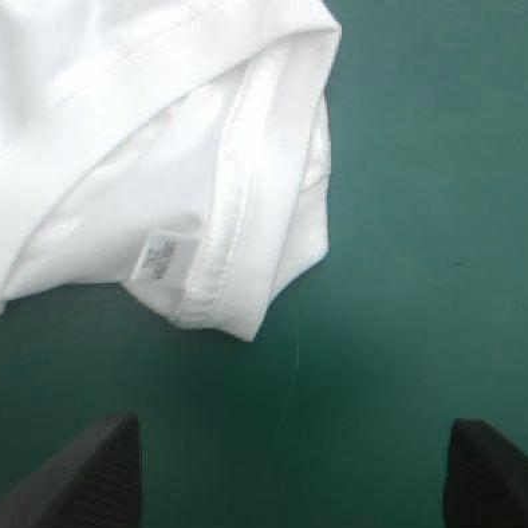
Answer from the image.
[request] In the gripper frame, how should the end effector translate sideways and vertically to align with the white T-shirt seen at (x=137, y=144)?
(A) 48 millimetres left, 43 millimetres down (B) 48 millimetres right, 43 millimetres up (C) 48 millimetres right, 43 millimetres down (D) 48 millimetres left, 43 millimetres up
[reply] D
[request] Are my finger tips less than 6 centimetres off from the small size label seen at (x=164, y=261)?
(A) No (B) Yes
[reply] A
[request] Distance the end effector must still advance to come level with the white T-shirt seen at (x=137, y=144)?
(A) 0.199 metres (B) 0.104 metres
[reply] B
